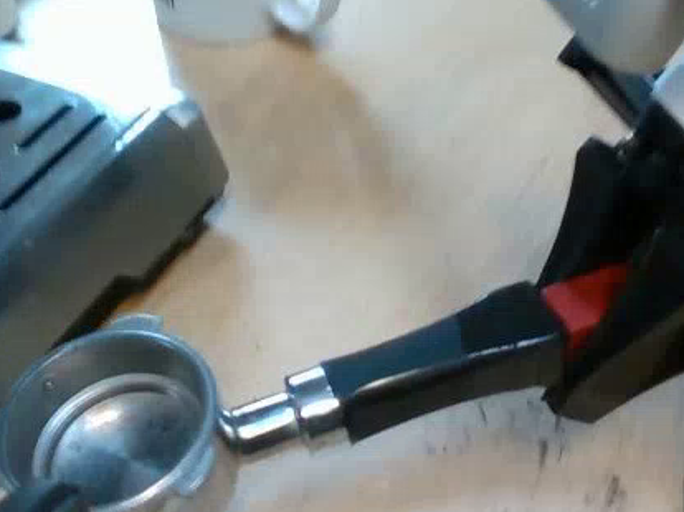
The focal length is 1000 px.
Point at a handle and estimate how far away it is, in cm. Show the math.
Pixel: (499, 344)
Edges: (337, 399), (561, 324)
Apparent size = sqrt((561 - 337)^2 + (399 - 324)^2) = 236 px
Physical size: about 6.9 cm
Distance from the camera = focal length * physical size / apparent size = 1000 * 6.9 / 236 = 29.2 cm
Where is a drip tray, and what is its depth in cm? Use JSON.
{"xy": [0, 202], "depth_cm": 36.3}
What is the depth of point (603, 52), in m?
0.239
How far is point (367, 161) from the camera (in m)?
0.474
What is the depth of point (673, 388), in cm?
37.7
